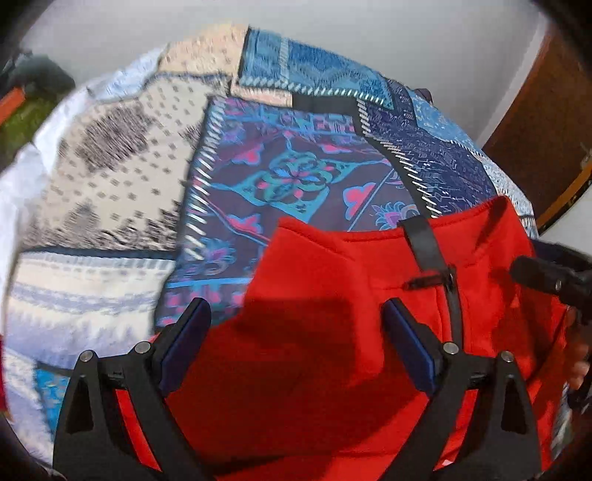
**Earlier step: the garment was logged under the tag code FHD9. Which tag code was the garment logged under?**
Tag code FHD9

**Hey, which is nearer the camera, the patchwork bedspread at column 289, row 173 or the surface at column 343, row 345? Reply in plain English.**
Weighing the patchwork bedspread at column 289, row 173 against the surface at column 343, row 345 for camera distance, the nearer is the surface at column 343, row 345.

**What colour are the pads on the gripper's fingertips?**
The fingertip pads are dark blue.

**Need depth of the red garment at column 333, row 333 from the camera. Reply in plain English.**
From the lens, the red garment at column 333, row 333 is about 104 mm away.

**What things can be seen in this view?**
A piece of clothing, a patchwork cover, black gripper parts, a pale wall and part of a hand at the right edge.

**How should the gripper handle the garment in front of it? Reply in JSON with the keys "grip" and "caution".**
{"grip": "pinch a fold of the fabric gently between the fingertips", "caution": "avoid catching the patchwork cover underneath or snagging the zip"}

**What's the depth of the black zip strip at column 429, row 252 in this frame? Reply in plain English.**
The distance between the lens and the black zip strip at column 429, row 252 is 134 mm.

